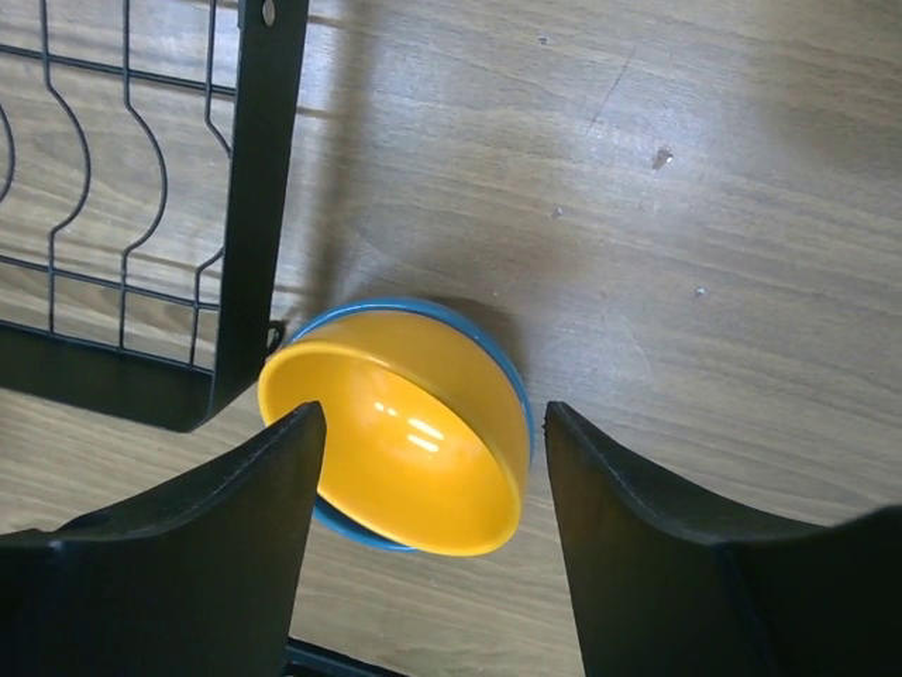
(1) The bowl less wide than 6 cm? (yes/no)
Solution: No.
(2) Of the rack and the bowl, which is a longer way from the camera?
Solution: rack
